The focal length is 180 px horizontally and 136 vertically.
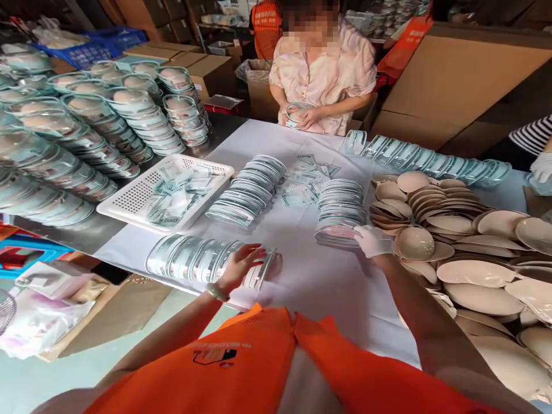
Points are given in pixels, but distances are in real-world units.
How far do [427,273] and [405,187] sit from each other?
42.9 centimetres

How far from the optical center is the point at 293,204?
2.454 feet

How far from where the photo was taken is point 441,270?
488mm

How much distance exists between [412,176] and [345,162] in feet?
1.00

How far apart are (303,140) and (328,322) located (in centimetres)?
103.5

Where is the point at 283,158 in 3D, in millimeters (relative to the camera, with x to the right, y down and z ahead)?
(39, -324, 916)

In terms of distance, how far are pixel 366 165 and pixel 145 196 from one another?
3.305ft

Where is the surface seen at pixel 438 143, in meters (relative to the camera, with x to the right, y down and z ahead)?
(1.390, -0.725, 1.528)

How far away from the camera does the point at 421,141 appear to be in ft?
4.99

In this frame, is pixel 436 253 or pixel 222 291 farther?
pixel 436 253

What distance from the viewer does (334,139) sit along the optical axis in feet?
3.36

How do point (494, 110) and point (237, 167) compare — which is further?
point (494, 110)

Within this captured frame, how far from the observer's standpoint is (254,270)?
0.48 meters

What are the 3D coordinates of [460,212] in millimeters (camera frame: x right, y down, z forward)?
(656, 23, 627)

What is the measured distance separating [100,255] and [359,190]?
3.209ft

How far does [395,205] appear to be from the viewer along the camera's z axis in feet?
2.22

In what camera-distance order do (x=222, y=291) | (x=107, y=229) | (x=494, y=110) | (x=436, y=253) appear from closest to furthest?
(x=222, y=291) → (x=436, y=253) → (x=107, y=229) → (x=494, y=110)

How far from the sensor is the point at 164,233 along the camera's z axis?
59.4cm

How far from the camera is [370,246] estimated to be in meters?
0.46

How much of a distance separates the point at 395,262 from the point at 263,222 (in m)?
0.45

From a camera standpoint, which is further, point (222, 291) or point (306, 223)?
point (306, 223)

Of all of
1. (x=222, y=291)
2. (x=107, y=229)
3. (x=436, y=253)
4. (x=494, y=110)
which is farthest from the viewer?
(x=494, y=110)

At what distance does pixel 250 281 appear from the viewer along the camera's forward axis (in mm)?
494
